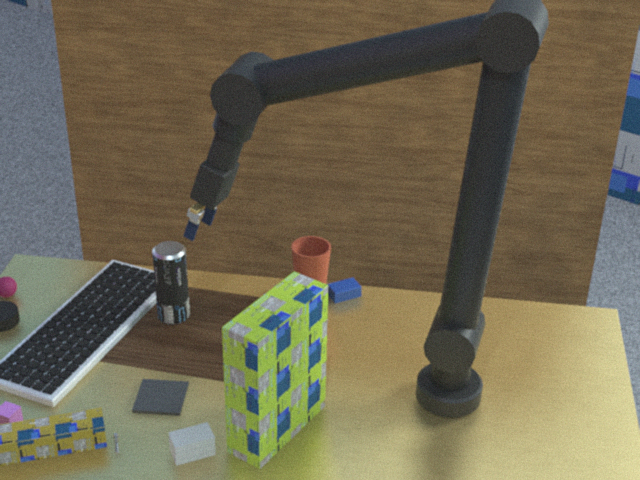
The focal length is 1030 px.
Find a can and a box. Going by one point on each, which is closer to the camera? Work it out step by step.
Can: at (171, 282), depth ≈ 164.2 cm
Box: at (275, 368), depth ≈ 136.1 cm
Compare the depths: 136.1 < 164.2
Closer to the camera: box
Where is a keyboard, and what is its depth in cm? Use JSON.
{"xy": [78, 334], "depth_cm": 163.8}
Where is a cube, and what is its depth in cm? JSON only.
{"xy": [10, 413], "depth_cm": 146.4}
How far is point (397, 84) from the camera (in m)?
1.951
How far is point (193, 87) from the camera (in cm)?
201.2
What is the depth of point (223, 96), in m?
1.370
